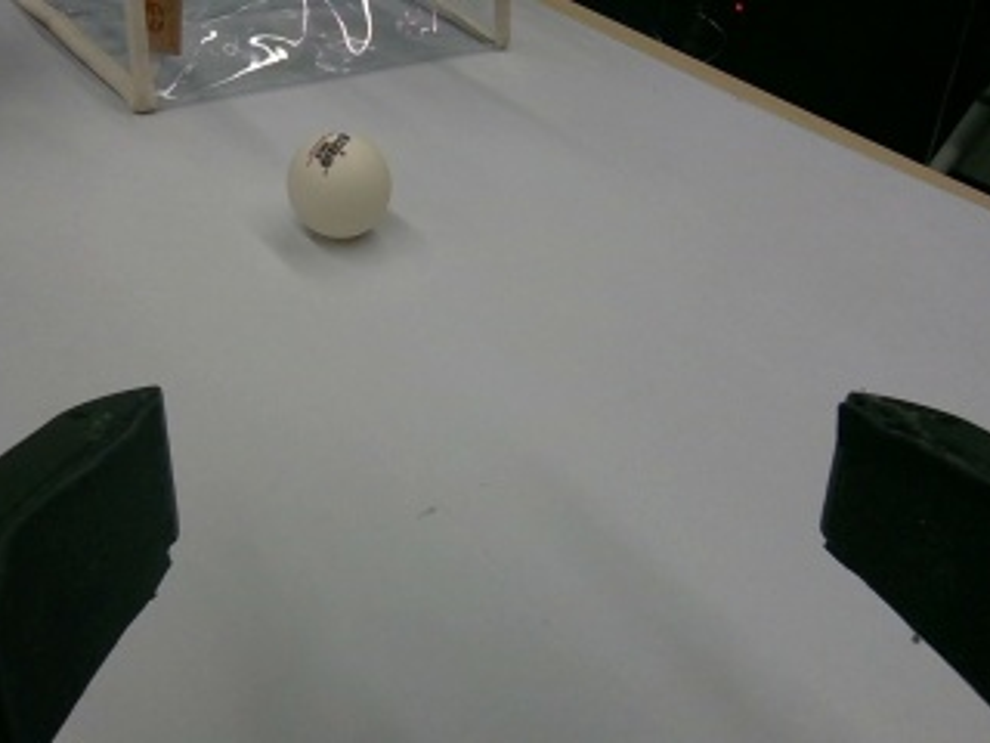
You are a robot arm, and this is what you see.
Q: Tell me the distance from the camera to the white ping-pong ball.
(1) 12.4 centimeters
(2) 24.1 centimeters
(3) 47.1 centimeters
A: 2
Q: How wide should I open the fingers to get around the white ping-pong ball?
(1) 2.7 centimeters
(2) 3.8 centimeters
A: 2
